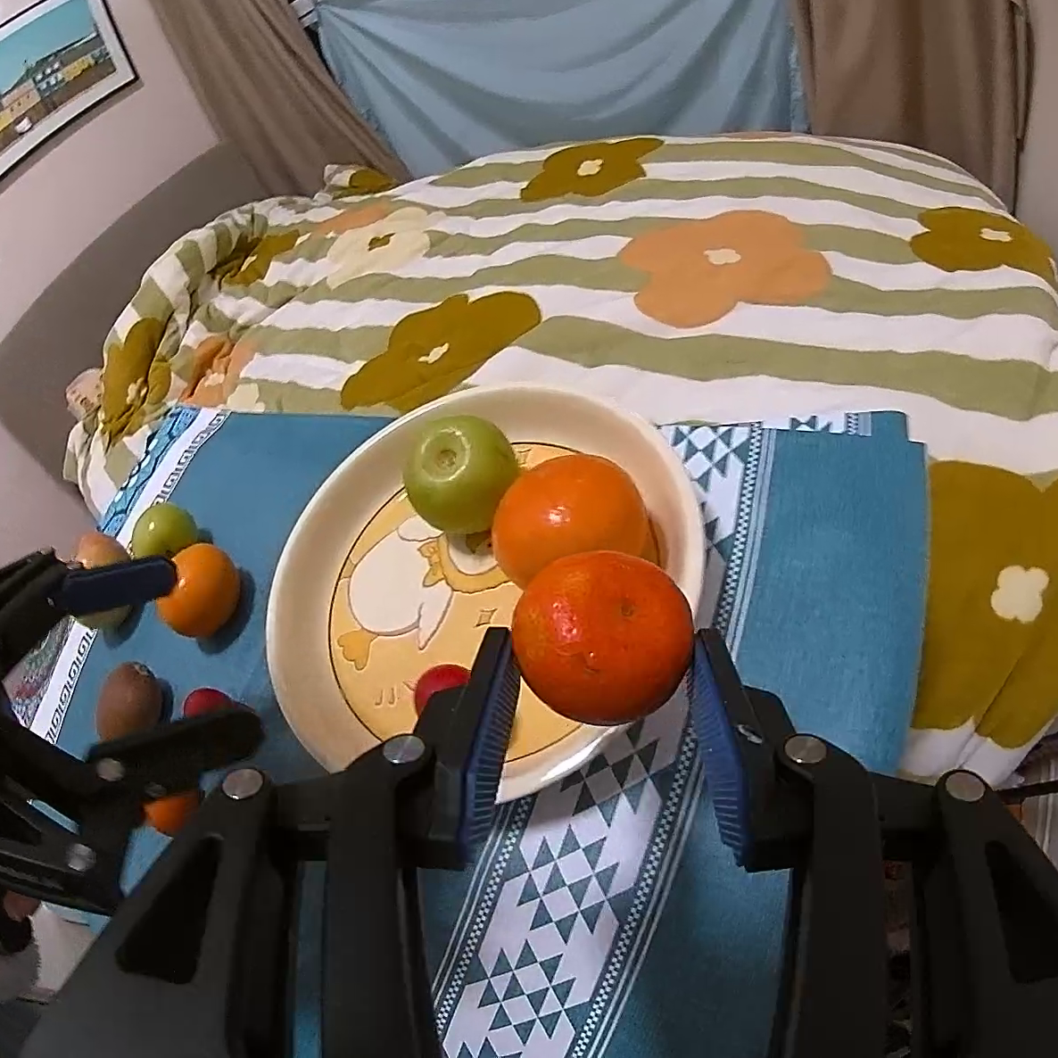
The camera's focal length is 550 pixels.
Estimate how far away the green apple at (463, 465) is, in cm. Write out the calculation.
Real span ≈ 5.2 cm
Edges: (436, 528), (483, 419)
Apparent span = √((483 - 436)² + (528 - 419)²) = 119 px
Distance from the camera = focal length · real span / apparent span = 550 · 5.2 / 119 = 24.0 cm
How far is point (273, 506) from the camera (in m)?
0.318
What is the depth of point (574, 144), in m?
1.016
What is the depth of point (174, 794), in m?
0.089
